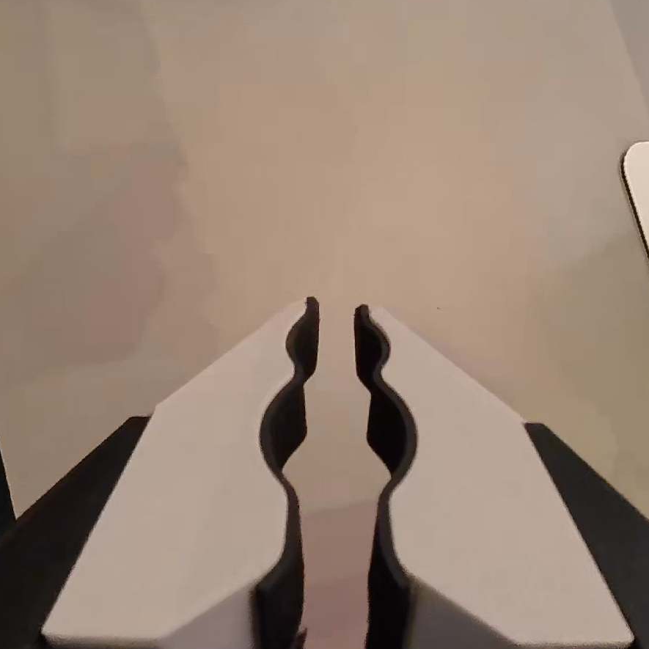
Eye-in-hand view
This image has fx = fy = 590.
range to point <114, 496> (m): 0.08
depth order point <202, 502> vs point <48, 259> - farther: point <48, 259>
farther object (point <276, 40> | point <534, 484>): point <276, 40>
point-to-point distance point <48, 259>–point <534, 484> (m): 0.28
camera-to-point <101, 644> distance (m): 0.06
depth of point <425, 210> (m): 0.39
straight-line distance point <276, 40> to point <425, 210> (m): 0.14
